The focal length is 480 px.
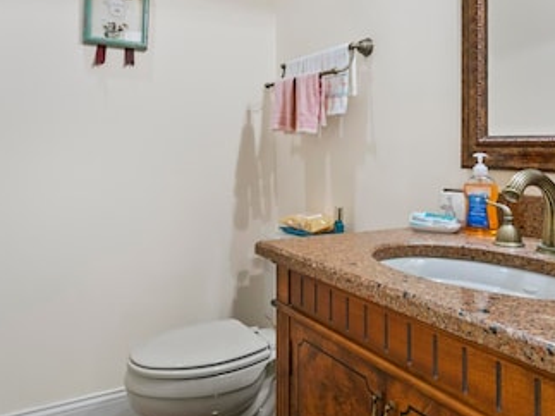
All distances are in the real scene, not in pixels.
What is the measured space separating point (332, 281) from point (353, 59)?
103 cm

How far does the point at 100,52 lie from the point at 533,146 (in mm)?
1580

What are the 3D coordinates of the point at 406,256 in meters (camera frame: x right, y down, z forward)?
(0.31, 0.11, 1.20)

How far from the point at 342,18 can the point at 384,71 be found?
0.34m

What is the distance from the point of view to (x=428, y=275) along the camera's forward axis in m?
1.19

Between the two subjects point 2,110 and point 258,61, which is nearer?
point 2,110

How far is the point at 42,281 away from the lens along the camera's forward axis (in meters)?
1.88

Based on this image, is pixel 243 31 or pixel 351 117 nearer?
pixel 351 117

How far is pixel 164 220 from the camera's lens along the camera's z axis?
2.10m

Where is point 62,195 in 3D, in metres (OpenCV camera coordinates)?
(-0.84, -0.06, 1.88)

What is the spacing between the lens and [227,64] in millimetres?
2160

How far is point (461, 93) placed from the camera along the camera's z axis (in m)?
1.39

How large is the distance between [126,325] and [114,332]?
0.05m

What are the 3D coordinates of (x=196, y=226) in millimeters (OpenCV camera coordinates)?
(-364, 70, 2176)

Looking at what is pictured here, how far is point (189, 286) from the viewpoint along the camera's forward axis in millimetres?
2182

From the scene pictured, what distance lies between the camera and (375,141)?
1.73 metres

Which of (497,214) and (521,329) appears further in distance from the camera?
(497,214)

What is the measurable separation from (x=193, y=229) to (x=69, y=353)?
679mm

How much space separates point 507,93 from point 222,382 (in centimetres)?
120

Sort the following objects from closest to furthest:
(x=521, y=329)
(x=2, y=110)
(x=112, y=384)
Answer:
(x=521, y=329) < (x=2, y=110) < (x=112, y=384)

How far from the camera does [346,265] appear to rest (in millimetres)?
980

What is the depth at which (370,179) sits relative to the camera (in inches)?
69.5

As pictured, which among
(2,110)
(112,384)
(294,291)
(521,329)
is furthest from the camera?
(112,384)
